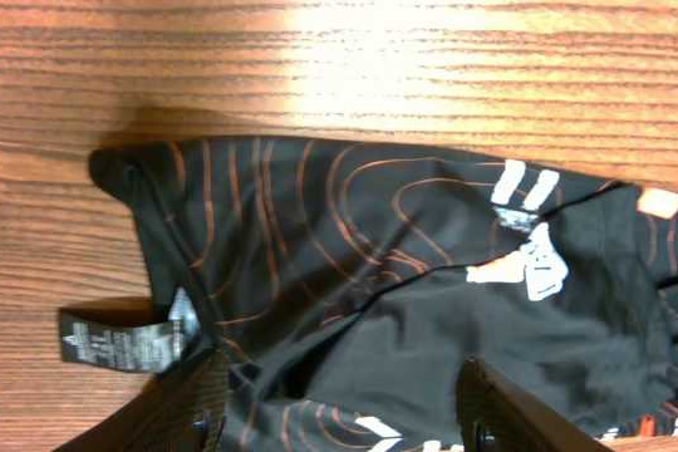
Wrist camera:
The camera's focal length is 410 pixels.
Question: Check the distance from my fingertips to the garment @ <325, 240>. I need it in metres.
Answer: 0.089 m

